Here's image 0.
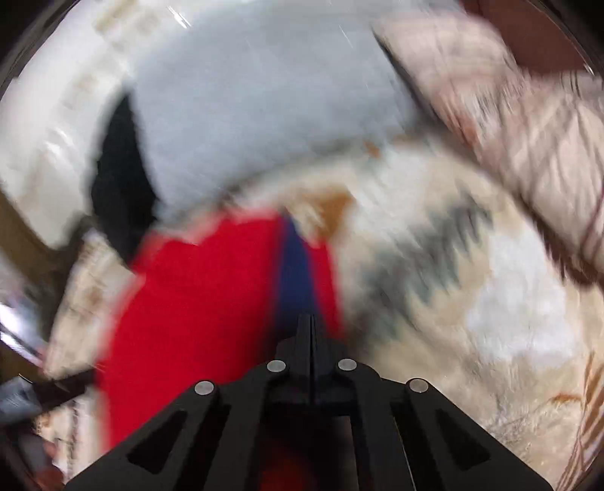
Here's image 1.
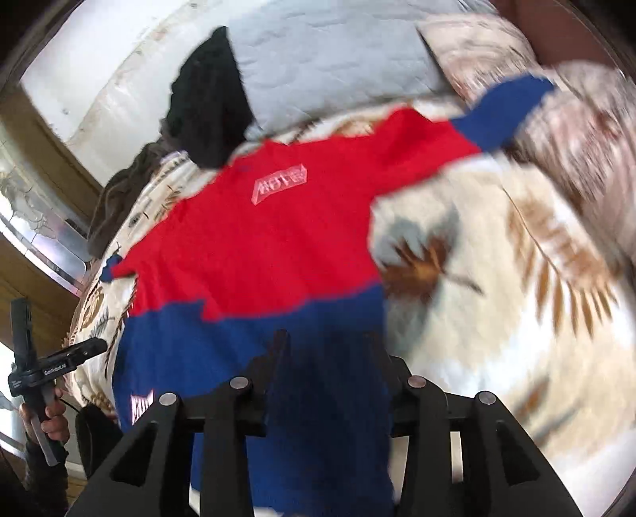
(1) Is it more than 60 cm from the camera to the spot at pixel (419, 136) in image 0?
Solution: No.
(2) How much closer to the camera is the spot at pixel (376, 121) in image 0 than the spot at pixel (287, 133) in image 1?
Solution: 20.6 cm.
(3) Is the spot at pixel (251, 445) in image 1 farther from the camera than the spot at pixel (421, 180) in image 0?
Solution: No.
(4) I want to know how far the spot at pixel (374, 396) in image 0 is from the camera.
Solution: 6.2 cm.
